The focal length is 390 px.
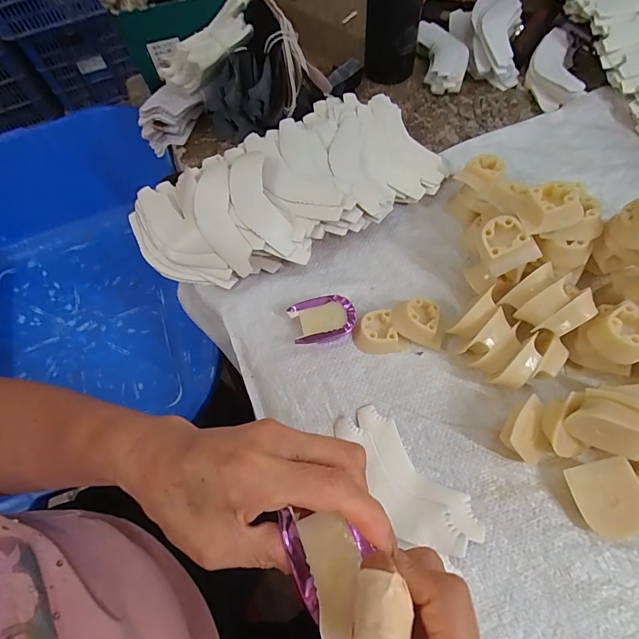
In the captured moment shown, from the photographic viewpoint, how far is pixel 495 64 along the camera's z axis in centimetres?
47.3

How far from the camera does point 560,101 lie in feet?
1.518

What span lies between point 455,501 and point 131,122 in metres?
0.704

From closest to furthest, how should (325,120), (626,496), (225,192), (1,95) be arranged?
1. (626,496)
2. (225,192)
3. (325,120)
4. (1,95)

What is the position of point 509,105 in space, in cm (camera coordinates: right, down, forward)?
(23.4, -26.3, 48.4)

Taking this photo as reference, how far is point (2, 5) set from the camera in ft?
4.060

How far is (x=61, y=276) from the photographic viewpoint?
0.736 metres

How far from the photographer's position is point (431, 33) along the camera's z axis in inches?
20.76

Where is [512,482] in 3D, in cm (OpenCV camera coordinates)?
(14.0, 11.8, 28.6)

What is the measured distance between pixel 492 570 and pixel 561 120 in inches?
18.38

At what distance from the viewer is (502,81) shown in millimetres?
491

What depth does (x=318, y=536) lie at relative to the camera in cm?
19.0

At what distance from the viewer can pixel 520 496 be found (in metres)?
0.281

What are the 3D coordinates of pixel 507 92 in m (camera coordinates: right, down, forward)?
(0.235, -0.283, 0.491)

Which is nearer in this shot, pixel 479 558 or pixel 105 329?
pixel 479 558

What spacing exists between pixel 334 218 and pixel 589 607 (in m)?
0.338

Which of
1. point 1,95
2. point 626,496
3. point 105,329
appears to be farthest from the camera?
point 1,95

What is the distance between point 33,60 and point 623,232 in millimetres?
1899

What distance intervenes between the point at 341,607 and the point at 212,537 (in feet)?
0.212

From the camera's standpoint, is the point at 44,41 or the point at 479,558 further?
the point at 44,41

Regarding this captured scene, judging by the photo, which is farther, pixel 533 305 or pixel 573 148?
pixel 573 148

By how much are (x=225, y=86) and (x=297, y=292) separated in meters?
0.253

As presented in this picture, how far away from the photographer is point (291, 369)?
1.097 feet
